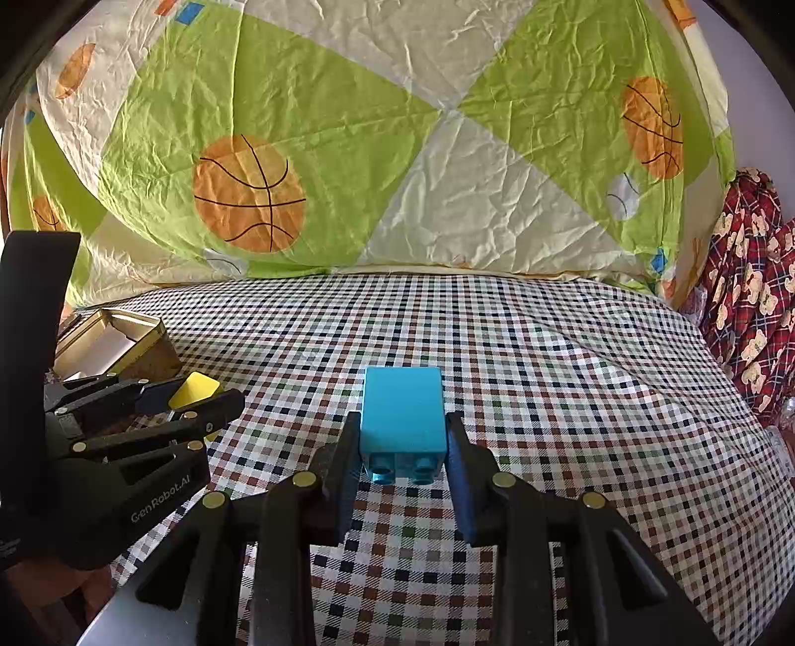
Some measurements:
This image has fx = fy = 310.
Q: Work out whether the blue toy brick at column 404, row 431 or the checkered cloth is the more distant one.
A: The checkered cloth is the farther one.
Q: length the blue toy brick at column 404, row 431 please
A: Around 4.4 cm, longest side.
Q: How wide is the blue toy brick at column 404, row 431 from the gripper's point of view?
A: Somewhere near 3.1 cm.
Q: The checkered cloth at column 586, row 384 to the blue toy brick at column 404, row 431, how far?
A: Around 19.0 cm.
